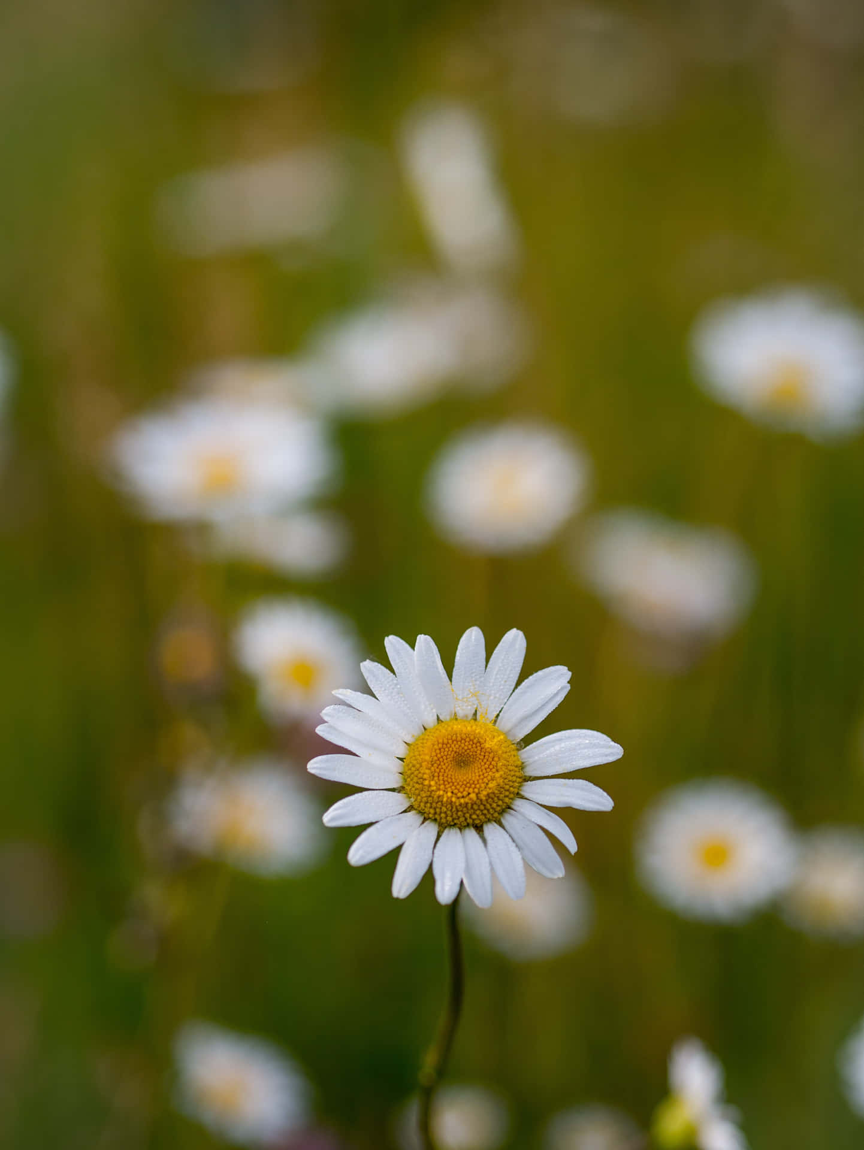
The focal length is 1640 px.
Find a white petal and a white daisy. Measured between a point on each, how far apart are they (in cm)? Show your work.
White petal: pixel (568, 752), depth ≈ 22.9 cm
White daisy: pixel (458, 767), depth ≈ 23.1 cm
Offset across the image ≈ 1.6 cm
Depth offset = 23.1 − 22.9 = 0.2 cm
Distance = √(offset across the image² + depth offset²) = √(1.6² + 0.2²) = 1.6 cm
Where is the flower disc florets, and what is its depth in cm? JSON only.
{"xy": [461, 773], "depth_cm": 23.0}
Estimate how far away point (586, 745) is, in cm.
22.7
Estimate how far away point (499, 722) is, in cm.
23.8
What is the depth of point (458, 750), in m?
0.231
